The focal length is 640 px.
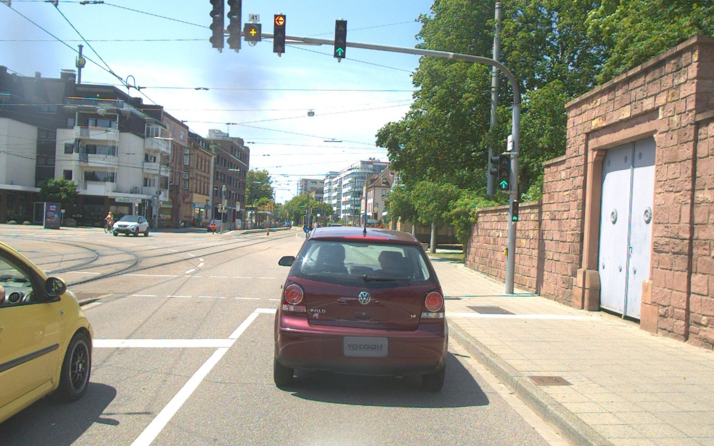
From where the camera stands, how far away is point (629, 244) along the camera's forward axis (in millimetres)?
10934

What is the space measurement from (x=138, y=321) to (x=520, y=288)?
33.0 ft

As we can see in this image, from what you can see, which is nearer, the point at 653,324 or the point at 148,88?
the point at 653,324

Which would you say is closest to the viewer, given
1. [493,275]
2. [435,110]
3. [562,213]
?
[562,213]

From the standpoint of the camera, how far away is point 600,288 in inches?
468

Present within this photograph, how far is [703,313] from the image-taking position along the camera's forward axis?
322 inches

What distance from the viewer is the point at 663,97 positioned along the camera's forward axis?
30.9 feet

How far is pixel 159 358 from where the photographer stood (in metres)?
7.03

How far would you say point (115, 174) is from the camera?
2731 inches

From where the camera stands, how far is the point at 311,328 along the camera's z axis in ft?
18.0

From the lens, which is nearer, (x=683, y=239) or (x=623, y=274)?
(x=683, y=239)

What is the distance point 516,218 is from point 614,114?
4.11 metres

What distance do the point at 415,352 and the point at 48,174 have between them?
73357mm

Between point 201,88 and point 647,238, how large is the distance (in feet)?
50.3

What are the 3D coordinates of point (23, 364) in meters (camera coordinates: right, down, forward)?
(-2.18, 0.88, 4.18)

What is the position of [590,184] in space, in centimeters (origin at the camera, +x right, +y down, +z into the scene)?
(445, -70, 1217)

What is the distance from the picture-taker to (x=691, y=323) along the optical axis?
8.43 m

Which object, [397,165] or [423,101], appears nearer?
[423,101]

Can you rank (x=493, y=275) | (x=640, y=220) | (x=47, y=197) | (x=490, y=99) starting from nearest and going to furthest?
(x=640, y=220), (x=493, y=275), (x=490, y=99), (x=47, y=197)

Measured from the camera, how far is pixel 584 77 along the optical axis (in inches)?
939

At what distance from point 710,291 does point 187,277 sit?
1231cm

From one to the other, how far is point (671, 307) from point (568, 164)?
490 cm

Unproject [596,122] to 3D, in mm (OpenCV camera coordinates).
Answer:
(4418, -1755, 11786)
